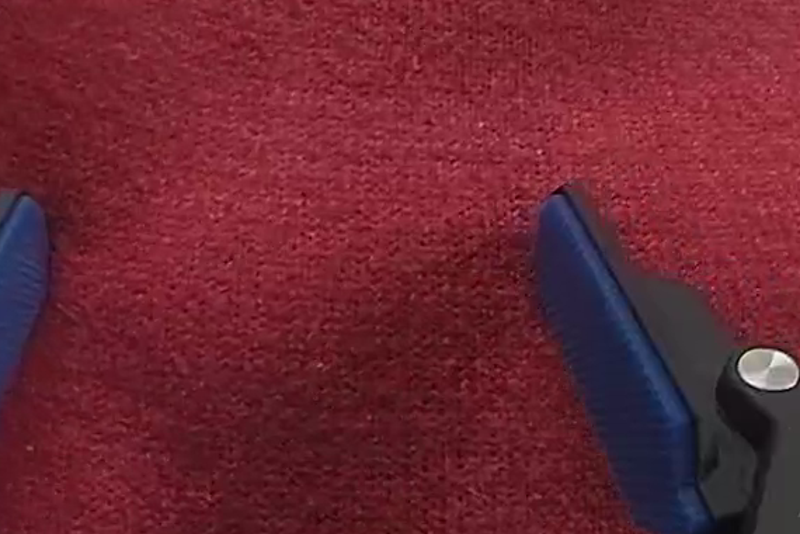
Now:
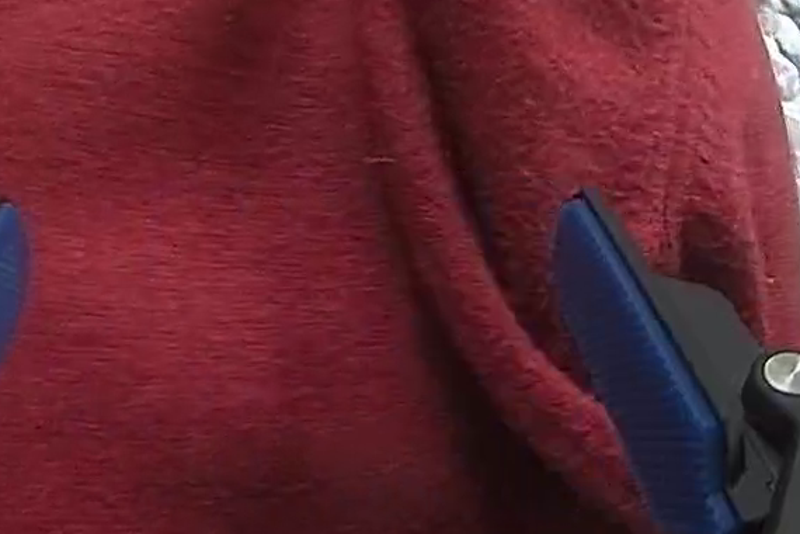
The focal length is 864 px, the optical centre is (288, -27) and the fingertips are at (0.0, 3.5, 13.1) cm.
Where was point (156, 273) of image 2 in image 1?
[683, 144]
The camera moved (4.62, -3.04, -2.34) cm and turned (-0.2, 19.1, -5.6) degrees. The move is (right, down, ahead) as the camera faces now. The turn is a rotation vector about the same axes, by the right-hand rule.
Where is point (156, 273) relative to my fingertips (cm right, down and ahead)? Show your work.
Match in image 1: (683, 144)
Lens distortion: too large to triangulate
Depth ≈ 17.5 cm
Right of the camera ≈ -2.8 cm
Down from the camera ≈ 6.4 cm
Offset = (right, down, depth) − fingertips = (-2.8, 6.4, 17.5) − (0.0, 3.5, 13.1) = (-2.8, 2.9, 4.4) cm
Between the fingers? no
